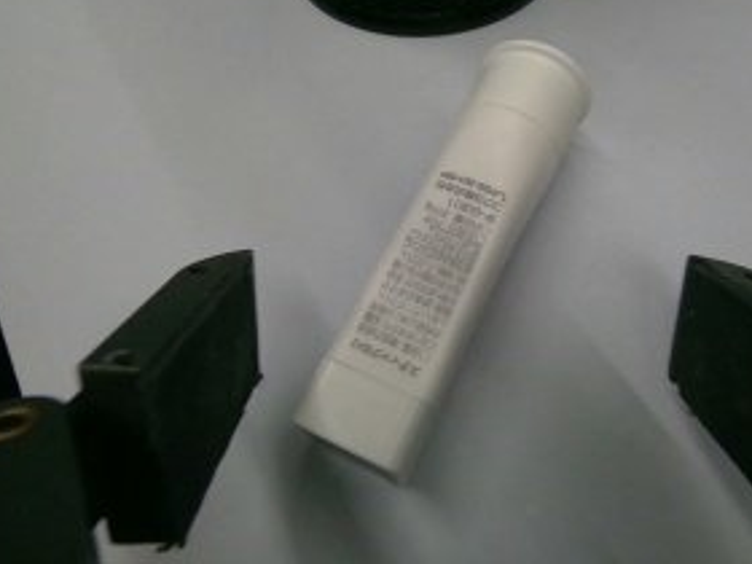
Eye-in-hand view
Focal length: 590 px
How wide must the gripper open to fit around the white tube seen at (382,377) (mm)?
19 millimetres
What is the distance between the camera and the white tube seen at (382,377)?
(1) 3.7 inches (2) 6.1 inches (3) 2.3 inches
1
